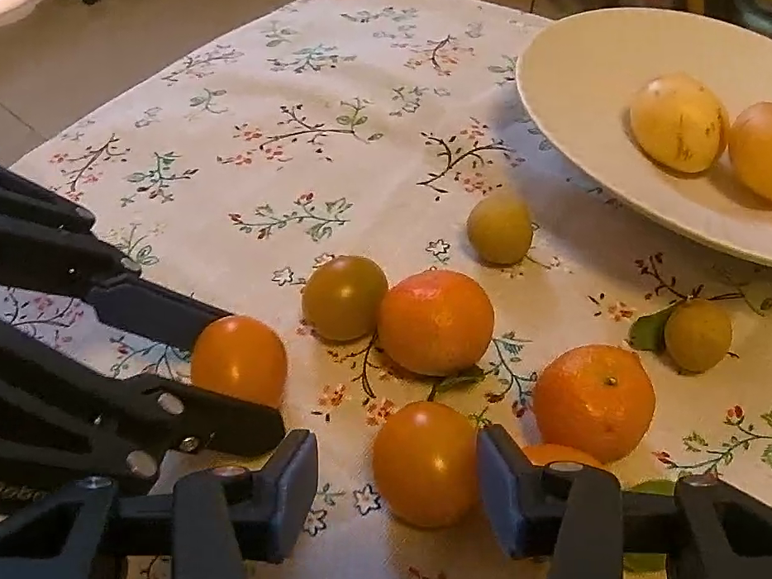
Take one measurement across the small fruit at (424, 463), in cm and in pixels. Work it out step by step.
Physical size ~ 3.6 cm
Opposite edges: (422, 401), (427, 527)
Size in pixels = sqrt((427 - 422)**2 + (527 - 401)**2) = 126 px
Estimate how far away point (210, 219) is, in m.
0.270
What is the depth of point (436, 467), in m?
0.160
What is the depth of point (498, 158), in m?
0.275
